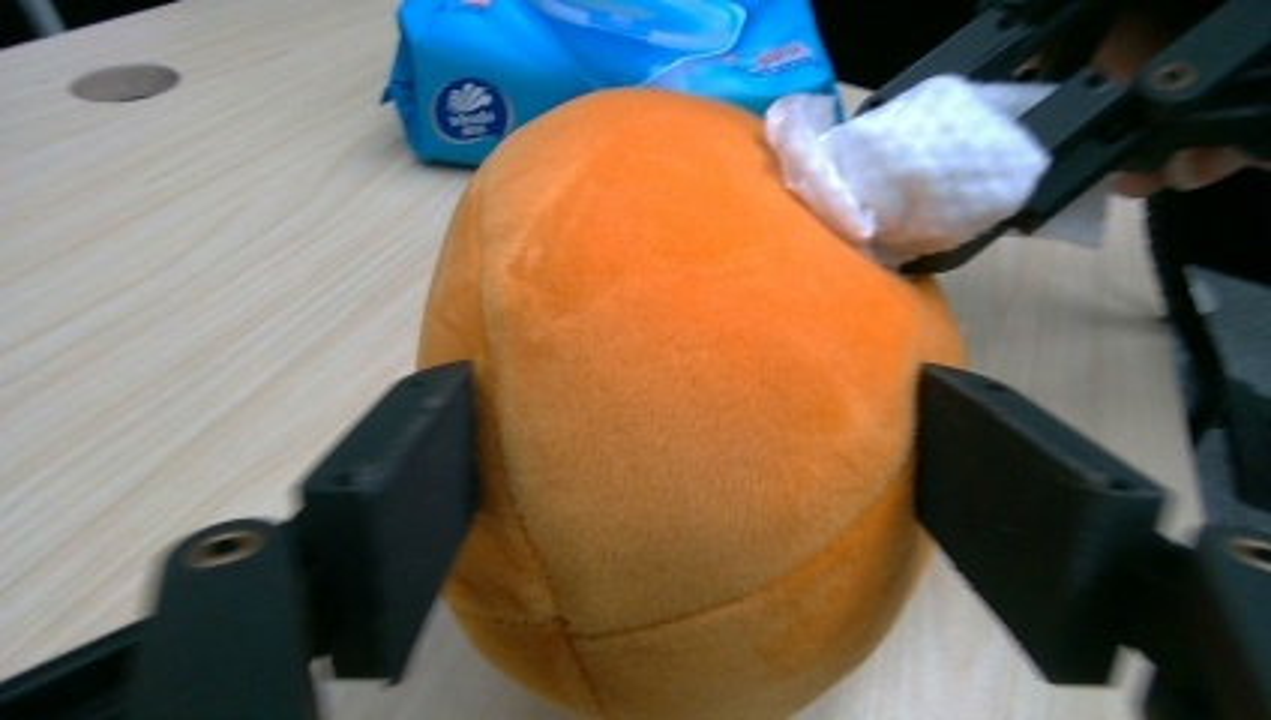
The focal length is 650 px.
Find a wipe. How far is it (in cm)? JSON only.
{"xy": [915, 160], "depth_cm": 10.4}
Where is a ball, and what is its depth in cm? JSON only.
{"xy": [675, 418], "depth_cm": 8.0}
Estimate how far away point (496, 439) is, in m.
0.09
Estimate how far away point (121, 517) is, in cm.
17.5
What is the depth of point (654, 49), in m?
0.28
